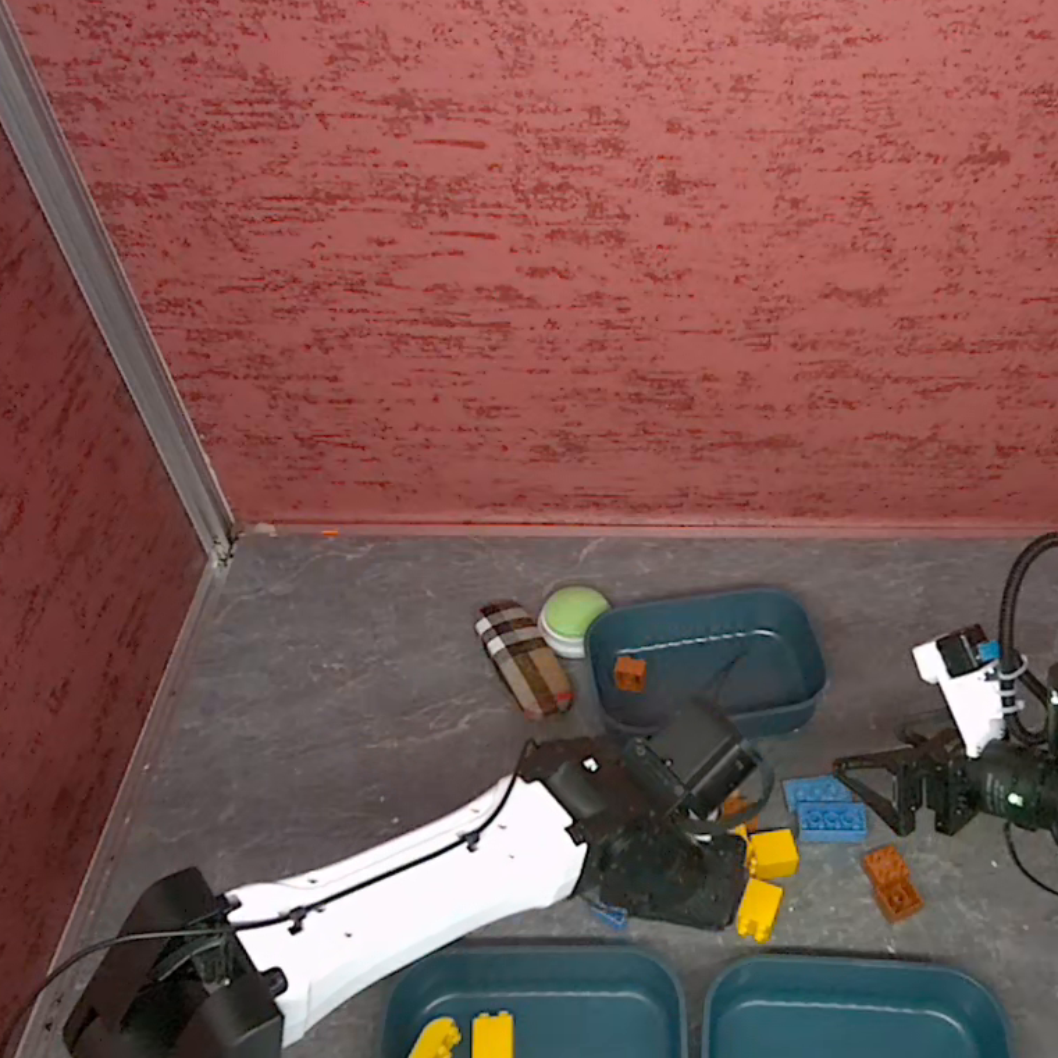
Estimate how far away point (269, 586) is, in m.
1.199
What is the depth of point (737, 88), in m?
0.869
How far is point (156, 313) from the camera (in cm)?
105.3
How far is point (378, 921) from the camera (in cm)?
47.8
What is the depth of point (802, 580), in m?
1.210
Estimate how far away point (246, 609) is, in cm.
117.9
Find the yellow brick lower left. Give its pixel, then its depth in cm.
(495, 1035), 83.2 cm
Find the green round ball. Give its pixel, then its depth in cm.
(563, 619), 112.2 cm
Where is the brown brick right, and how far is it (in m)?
(894, 877), 0.942 m
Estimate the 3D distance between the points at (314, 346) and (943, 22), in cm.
68.4
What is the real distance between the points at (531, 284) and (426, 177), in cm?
14.0
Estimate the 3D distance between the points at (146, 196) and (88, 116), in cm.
7.9
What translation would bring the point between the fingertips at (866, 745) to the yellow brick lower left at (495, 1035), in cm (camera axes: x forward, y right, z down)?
-0.5, -30.8, 23.8
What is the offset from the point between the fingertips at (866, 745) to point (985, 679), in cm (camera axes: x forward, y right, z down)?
-9.2, 6.8, -6.0
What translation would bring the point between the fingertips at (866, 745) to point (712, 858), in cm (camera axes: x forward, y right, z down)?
-10.8, -13.4, 6.9
